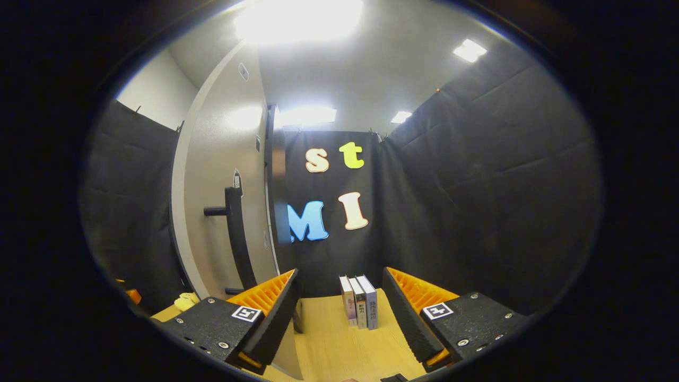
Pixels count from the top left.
How big is the depth gap between point column 307, row 205 and point column 367, row 300 (meters)? Answer in JSON.
=> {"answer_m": 0.639}
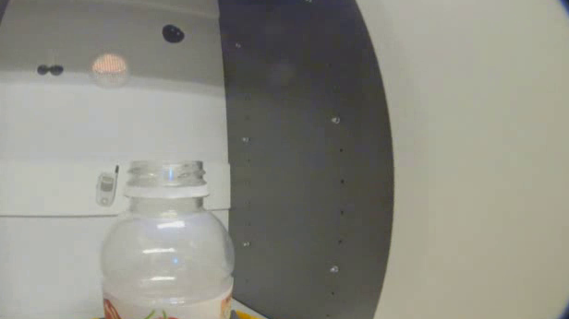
How big is the depth gap between point column 277, row 287 and point column 347, row 175 (meters)? Answer in JSON.
=> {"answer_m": 0.064}
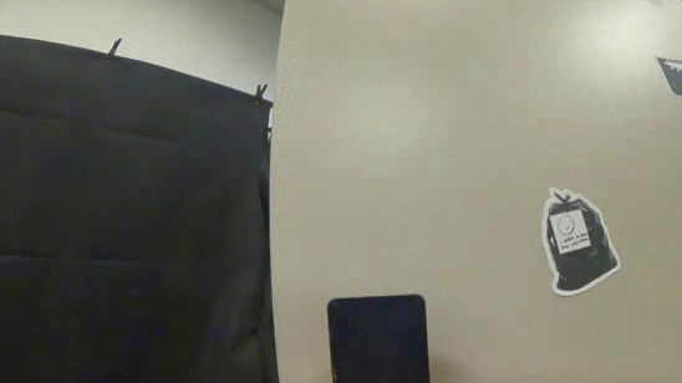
How big is the depth gap between point column 339, row 65 and point column 290, row 240 (meters)? Answer in JSON.
=> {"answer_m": 0.039}
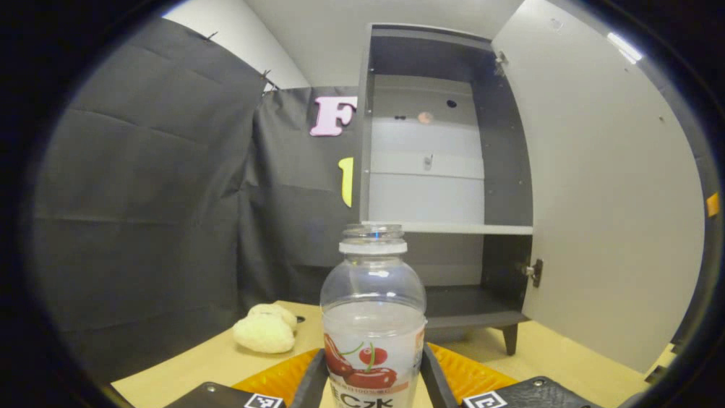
How big is the depth gap between point column 299, row 123 and the bottle at column 373, row 326 (meters)? Answer in JSON.
=> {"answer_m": 1.196}
